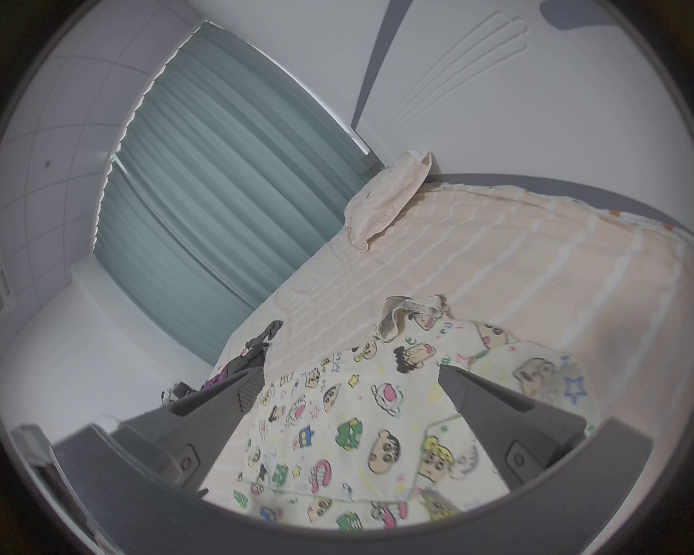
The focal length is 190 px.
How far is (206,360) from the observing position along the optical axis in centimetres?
217.3

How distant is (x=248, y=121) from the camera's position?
1094mm

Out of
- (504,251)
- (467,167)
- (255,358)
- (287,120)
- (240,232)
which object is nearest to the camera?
(504,251)

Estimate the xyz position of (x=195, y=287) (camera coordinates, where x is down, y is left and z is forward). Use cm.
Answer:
(10.1, 165.0, 168.9)

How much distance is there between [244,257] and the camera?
1590 millimetres

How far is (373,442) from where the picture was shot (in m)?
0.184

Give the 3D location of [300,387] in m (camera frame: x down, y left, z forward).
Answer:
(0.240, 0.101, 0.368)

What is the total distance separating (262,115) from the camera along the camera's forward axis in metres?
1.087

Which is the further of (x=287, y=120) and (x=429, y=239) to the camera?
(x=287, y=120)

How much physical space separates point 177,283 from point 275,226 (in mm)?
1408

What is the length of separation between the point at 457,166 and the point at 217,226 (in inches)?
70.92

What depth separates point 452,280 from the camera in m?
0.288

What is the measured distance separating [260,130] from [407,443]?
1809 mm

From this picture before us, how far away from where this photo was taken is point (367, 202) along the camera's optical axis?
674 millimetres

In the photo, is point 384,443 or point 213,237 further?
point 213,237

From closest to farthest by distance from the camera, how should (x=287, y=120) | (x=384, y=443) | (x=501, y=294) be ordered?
1. (x=384, y=443)
2. (x=501, y=294)
3. (x=287, y=120)

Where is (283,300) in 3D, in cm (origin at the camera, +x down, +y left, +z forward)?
(12.7, 36.1, 103.0)

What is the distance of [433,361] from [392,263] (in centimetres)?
29.0

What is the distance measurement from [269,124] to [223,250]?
1.159 meters

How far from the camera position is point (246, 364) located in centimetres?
55.2

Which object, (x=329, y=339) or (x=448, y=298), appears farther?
(x=329, y=339)

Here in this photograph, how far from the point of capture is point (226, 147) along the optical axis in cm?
116.1

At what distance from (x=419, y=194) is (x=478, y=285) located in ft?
1.635
